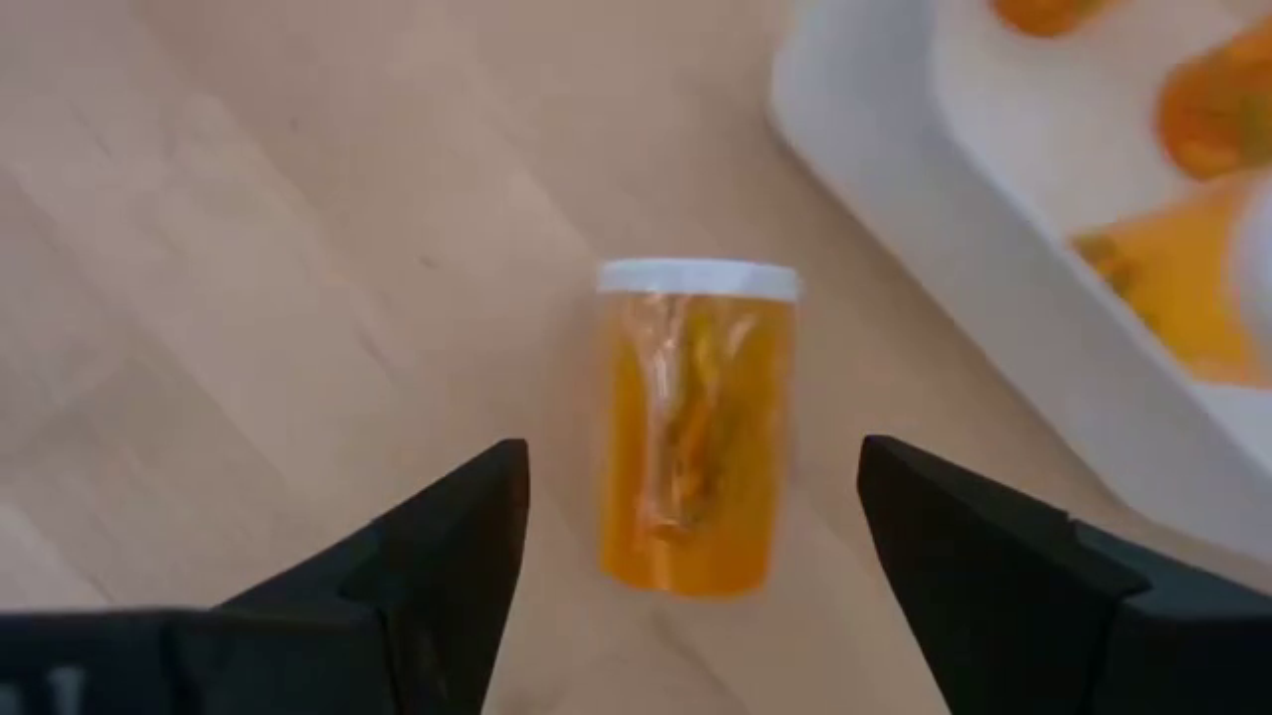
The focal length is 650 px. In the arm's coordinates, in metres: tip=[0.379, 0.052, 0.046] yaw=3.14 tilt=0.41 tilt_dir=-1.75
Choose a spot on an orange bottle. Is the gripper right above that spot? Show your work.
Orange bottle: at (694, 429)
Where the gripper would land: (681, 456)
Offset right in the picture ≈ 0.002 m
Offset up in the picture ≈ 0.005 m
Picture right, in the arm's axes = (cos(yaw), sin(yaw)) = (cos(3.14), sin(3.14)) = (-1.000, 0.002)
Picture up, in the arm's axes = (-sin(yaw), cos(yaw)) = (-0.002, -1.000)
Move = offset right × picture right + offset up × picture up = 0.002 × (-1.000, 0.002) + 0.005 × (-0.002, -1.000) = (-0.002, -0.005) m
New position = tip + move = (0.379, 0.052) + (-0.002, -0.005) = (0.377, 0.047) m
Distance to move = √((-0.002)² + (-0.005)²) = 0.005 m
Lined up (within 0.02 m)? 0.005 < 0.02, so yes
